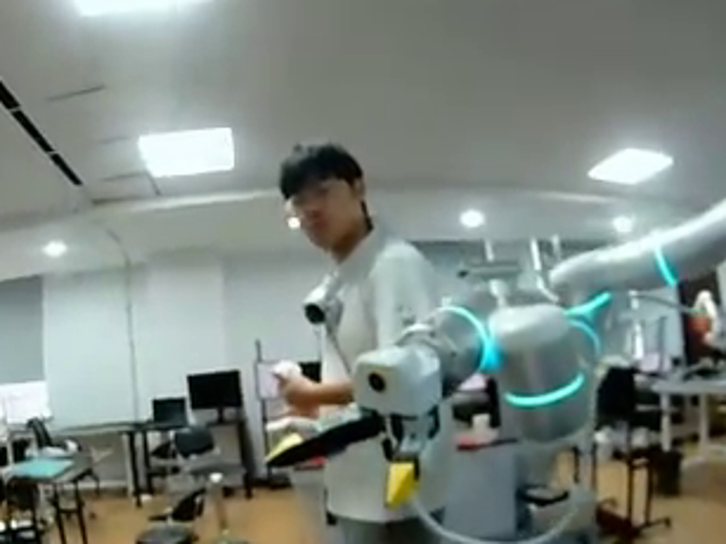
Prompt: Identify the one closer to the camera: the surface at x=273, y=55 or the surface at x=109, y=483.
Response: That would be the surface at x=273, y=55.

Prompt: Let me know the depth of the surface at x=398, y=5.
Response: 2.06 m or so.

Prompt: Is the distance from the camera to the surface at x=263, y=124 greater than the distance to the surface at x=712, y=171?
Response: no

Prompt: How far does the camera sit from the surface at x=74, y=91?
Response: Around 2.16 m.

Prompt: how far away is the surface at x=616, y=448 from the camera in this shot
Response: I'd estimate 4.16 m.

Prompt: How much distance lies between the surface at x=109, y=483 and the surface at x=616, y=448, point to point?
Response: Approximately 5.17 m.

